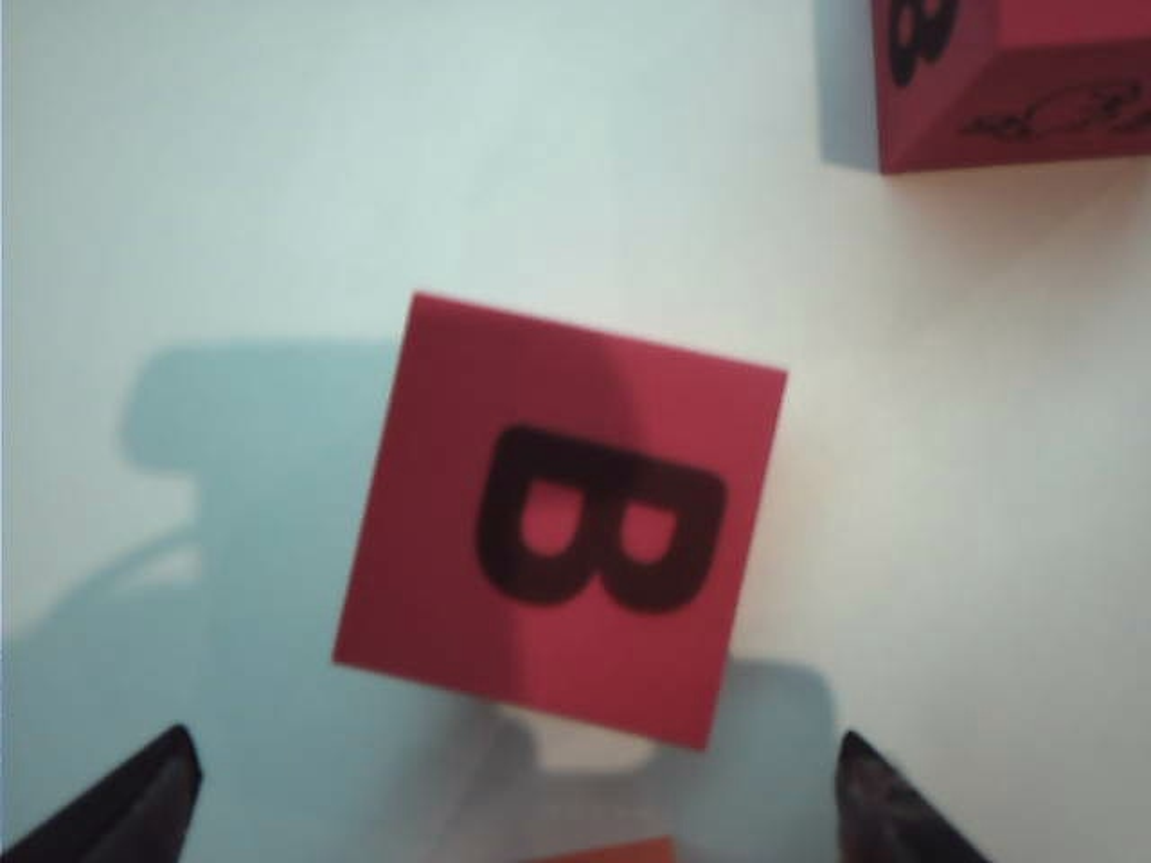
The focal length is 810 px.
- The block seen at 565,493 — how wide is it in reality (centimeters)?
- ~5.1 centimeters
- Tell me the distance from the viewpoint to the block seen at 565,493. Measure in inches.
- ~4.3 inches
